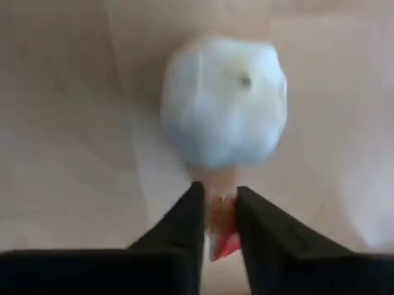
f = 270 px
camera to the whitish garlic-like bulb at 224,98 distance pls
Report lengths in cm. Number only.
6.3
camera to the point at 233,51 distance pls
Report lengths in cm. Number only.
6.5
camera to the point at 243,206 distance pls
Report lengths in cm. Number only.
9.0
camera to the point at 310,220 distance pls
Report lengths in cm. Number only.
15.0
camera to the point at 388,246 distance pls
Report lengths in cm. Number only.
18.6
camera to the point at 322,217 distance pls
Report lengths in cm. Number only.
15.0
